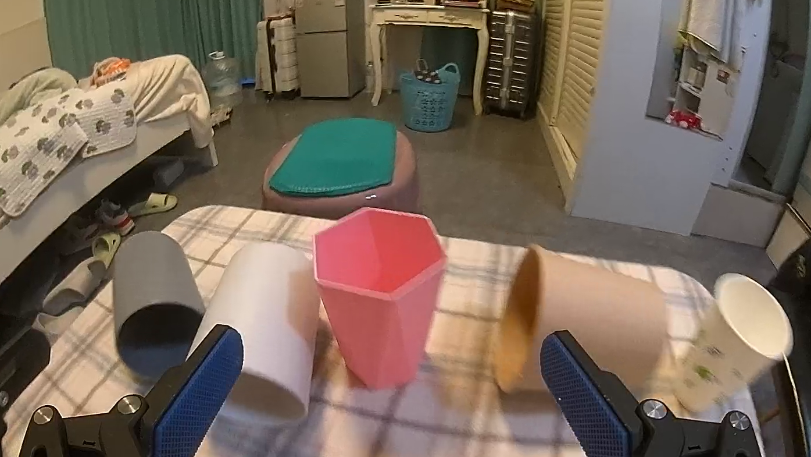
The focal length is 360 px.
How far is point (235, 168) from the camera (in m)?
1.624
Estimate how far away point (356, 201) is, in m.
0.485
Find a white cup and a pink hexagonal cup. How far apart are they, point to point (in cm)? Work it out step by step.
White cup: at (272, 329), depth ≈ 17.0 cm
Pink hexagonal cup: at (380, 300), depth ≈ 14.8 cm
Difference across the image ≈ 6.0 cm
Depth difference = 17.0 − 14.8 = 2.2 cm
Total distance = √(difference across the image² + depth difference²) = √(6.0² + 2.2²) = 6.4 cm
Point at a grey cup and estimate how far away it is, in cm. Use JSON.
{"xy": [153, 300], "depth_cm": 17.4}
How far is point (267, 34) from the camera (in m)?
2.321
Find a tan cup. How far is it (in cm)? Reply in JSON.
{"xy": [580, 318], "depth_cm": 15.6}
